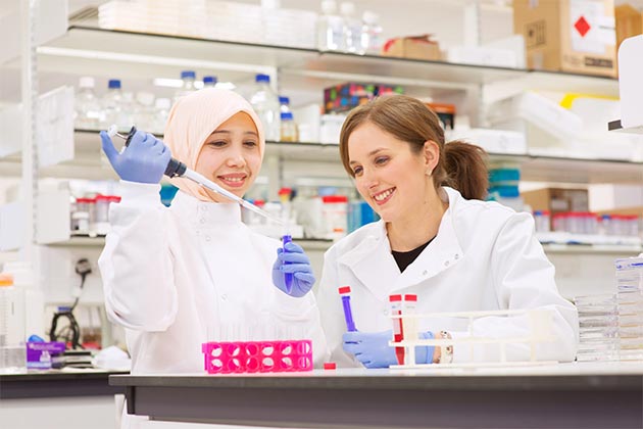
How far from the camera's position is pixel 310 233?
4.77 metres

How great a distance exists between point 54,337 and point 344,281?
1.88 meters

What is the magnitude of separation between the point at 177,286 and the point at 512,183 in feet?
9.93

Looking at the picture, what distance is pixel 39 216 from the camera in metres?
4.33

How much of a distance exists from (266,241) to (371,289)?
31 centimetres

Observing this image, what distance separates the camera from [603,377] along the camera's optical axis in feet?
4.53

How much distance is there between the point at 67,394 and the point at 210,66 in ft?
6.01

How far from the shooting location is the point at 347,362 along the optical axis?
2715 millimetres

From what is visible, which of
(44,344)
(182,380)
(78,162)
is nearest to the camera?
(182,380)

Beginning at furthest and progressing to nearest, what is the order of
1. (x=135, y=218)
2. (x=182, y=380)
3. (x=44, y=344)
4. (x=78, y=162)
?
1. (x=78, y=162)
2. (x=44, y=344)
3. (x=135, y=218)
4. (x=182, y=380)

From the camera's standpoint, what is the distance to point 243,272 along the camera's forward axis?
106 inches

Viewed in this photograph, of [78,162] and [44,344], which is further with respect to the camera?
[78,162]

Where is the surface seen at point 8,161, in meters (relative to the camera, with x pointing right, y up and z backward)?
(-1.38, 0.23, -4.78)

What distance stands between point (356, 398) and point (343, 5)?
3361 millimetres

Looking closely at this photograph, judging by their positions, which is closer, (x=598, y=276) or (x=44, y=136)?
(x=44, y=136)

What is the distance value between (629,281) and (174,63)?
117 inches

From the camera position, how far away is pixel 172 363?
2553 millimetres

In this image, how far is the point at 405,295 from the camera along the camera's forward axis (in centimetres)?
199

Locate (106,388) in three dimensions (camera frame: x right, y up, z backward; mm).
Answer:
(-734, -594, -3705)

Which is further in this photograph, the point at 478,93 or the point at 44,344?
the point at 478,93

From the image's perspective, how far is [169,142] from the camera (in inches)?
109

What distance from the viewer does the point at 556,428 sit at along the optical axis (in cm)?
146

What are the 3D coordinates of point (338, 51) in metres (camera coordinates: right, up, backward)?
(0.08, 0.73, -4.89)
